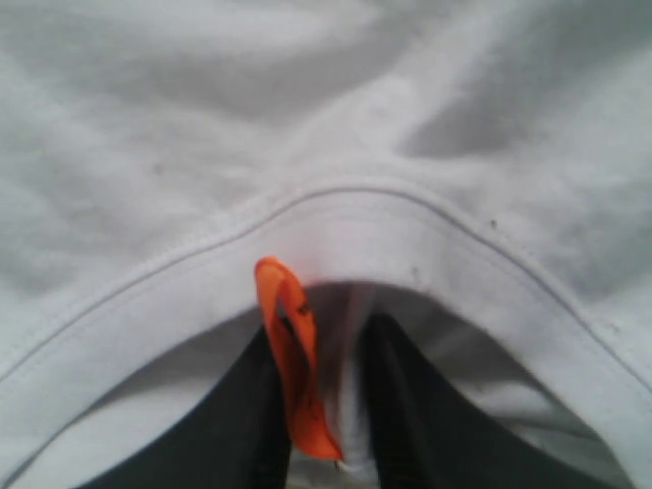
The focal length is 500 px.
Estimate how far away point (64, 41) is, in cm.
10.5
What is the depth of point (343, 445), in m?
0.11
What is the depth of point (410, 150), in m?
0.10
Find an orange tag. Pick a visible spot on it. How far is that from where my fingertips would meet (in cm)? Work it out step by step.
Where the fingertips would meet: pixel (331, 355), depth ≈ 12.0 cm
Orange tag: pixel (292, 357), depth ≈ 10.2 cm
Forward = object depth - fingertip depth = 10.2 - 12.0 = -1.8 cm
Right of the fingertips ≈ -0.8 cm
Down from the fingertips ≈ -0.4 cm
Distance = √(forward² + right² + down²) = √((-1.8)² + (-0.8)² + (-0.4)²) = 2.0 cm
